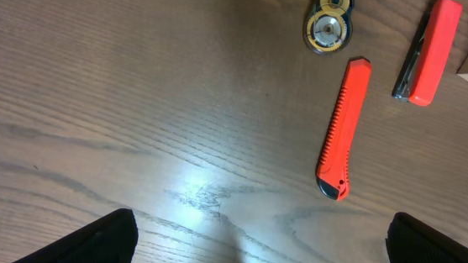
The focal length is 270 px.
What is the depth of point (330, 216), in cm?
30.7
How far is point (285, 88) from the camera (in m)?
0.28
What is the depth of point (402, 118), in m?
0.29
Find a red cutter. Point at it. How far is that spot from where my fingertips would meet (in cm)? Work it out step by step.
Where the fingertips would meet: at (257, 225), depth ~ 9.5 cm
Red cutter: at (332, 170), depth ~ 28.3 cm
Ahead = object depth - fingertip depth = 28.3 - 9.5 = 18.8 cm
Right of the fingertips ~ 7.5 cm
Down from the fingertips ~ 0.9 cm
Distance = sqrt(ahead**2 + right**2 + down**2) = sqrt(18.8**2 + 7.5**2 + 0.9**2) = 20.3 cm
